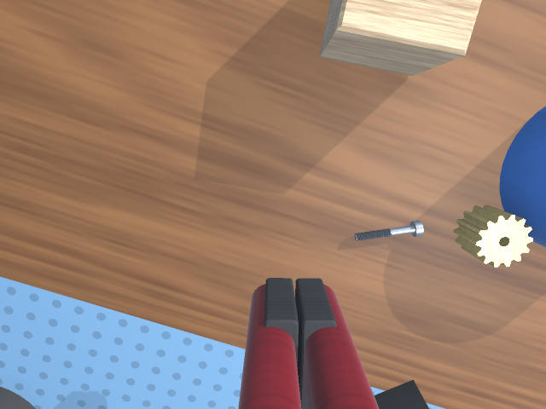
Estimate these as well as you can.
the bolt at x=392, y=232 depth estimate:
18.4 cm
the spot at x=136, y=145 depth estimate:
18.1 cm
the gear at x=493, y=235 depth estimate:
16.9 cm
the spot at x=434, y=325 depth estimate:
20.7 cm
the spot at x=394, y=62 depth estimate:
15.0 cm
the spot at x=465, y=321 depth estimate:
20.6 cm
